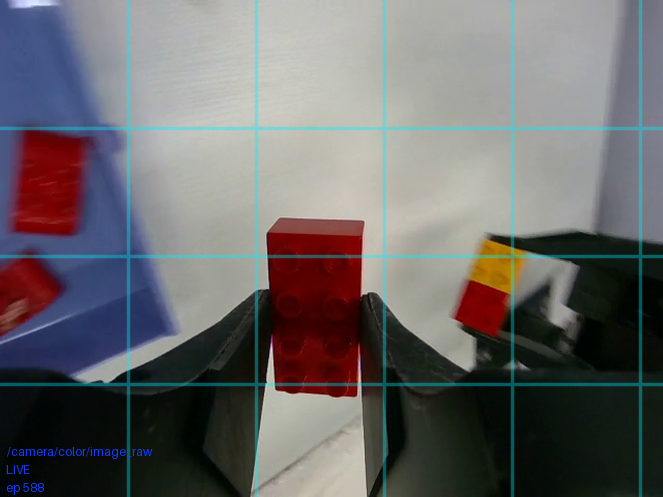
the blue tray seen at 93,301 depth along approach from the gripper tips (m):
0.067
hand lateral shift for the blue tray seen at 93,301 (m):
0.154 left
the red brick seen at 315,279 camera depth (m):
0.135
